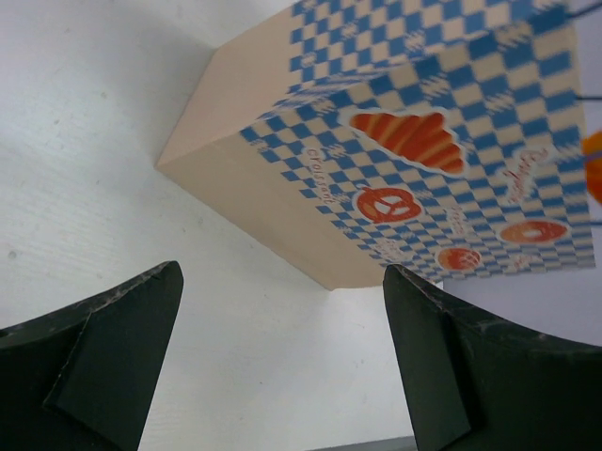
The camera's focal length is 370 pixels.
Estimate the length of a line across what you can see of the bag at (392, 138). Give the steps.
Real span ~ 27.9 cm
Edge pixels: (163, 154), (582, 126)
Span in the image = sqrt((582 - 163)**2 + (154 - 126)**2) = 420 px
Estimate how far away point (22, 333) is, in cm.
7.6
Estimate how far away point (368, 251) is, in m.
0.355
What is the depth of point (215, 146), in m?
0.263
